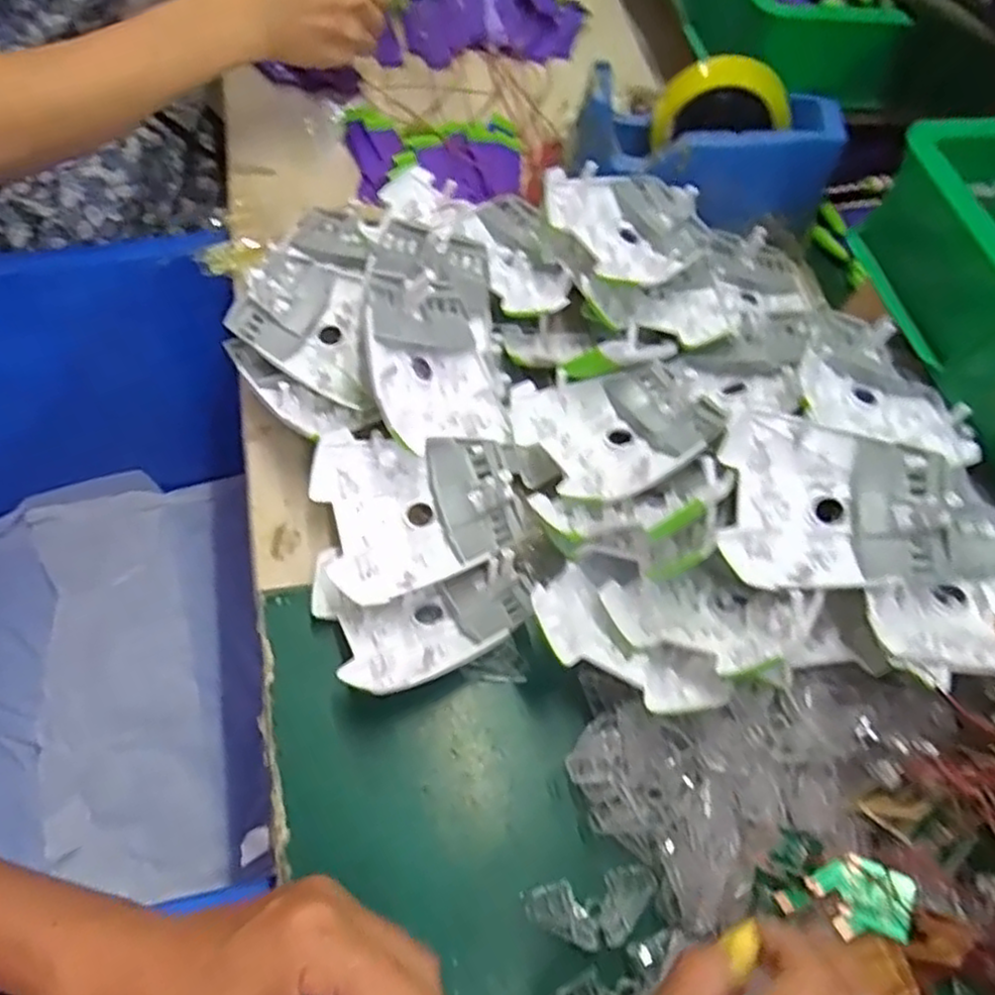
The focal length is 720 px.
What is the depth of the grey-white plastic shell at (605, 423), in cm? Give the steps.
Opposite edges: (518, 440), (696, 397)
True size ≈ 10.6 cm
Apparent size = √((696 - 518)² + (440 - 397)²) = 183 px
Distance = focal length · true size / apparent size = 720 · 10.6 / 183 = 41.7 cm
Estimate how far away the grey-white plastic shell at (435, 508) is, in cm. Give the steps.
Opposite edges: (312, 500), (521, 500)
True size ≈ 12.0 cm
Apparent size = 521 - 312 = 209 px
Distance = focal length · true size / apparent size = 720 · 12.0 / 209 = 41.3 cm
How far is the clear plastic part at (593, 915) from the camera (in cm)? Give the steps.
Opposite edges: (526, 913), (657, 883)
True size ≈ 6.5 cm
Apparent size = √((657 - 526)² + (913 - 883)²) = 134 px
Distance = focal length · true size / apparent size = 720 · 6.5 / 134 = 34.9 cm
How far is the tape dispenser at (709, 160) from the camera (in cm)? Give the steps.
Opposite edges: (573, 130), (835, 170)
True size ≈ 19.6 cm
Apparent size = √((835 - 573)² + (170 - 130)²) = 265 px
Distance = focal length · true size / apparent size = 720 · 19.6 / 265 = 53.3 cm
